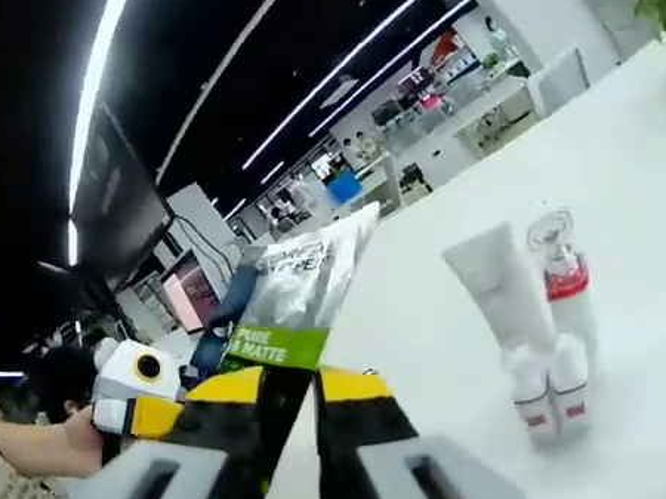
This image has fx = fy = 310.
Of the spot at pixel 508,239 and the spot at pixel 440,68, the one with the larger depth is the spot at pixel 440,68.
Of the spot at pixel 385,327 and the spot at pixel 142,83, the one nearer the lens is the spot at pixel 385,327.
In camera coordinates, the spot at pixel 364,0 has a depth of three hundred ten centimetres.
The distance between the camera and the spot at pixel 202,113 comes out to three hundred forty centimetres.
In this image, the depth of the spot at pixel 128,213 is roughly sixty-four centimetres.
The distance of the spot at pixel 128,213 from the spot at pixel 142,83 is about two hundred forty-three centimetres.
